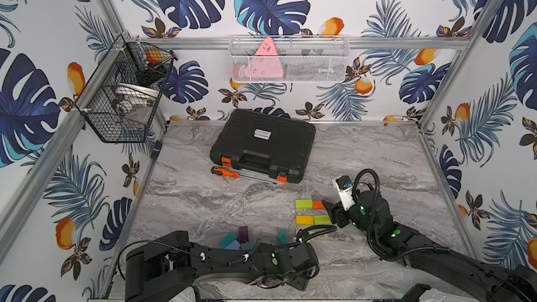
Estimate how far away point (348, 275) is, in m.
0.836
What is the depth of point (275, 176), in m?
1.012
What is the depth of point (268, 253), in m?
0.610
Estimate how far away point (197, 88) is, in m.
1.145
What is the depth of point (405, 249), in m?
0.585
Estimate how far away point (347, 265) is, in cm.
85.1
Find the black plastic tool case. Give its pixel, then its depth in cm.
(278, 147), 104.3 cm
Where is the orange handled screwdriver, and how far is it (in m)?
(216, 171), 1.044 m
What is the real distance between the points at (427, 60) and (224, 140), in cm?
83.2
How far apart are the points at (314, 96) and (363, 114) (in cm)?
26.5
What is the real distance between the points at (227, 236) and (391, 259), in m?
0.517
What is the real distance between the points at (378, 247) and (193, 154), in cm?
80.3
